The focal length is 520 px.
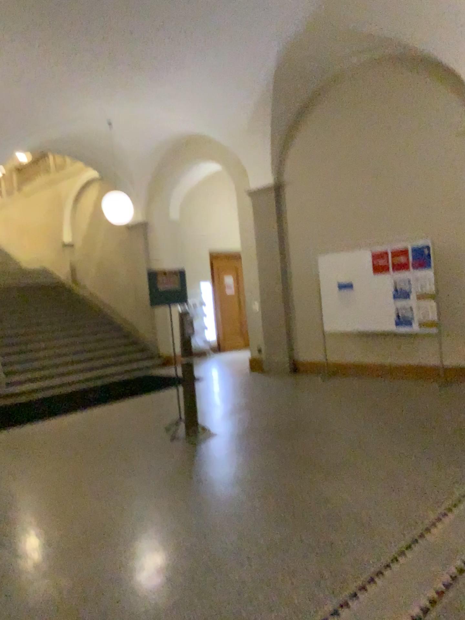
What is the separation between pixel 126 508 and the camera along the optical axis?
361 centimetres

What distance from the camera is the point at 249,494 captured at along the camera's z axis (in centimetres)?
369

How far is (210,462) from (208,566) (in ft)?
5.48

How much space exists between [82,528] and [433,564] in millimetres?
2124

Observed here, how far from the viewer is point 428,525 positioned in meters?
3.04

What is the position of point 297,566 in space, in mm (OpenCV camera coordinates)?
(346, 1373, 2695)

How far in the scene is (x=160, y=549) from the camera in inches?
118

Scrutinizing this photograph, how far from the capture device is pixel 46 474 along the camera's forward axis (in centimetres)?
443

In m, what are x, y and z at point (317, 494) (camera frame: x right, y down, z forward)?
(0.60, 1.33, 3.60)

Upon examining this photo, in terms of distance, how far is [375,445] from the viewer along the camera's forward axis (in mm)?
4477

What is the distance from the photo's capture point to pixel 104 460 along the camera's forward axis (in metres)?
4.72

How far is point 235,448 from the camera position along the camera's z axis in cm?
477

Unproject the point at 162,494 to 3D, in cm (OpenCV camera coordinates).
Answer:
(-51, 141, 382)

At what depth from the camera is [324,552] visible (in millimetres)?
2820
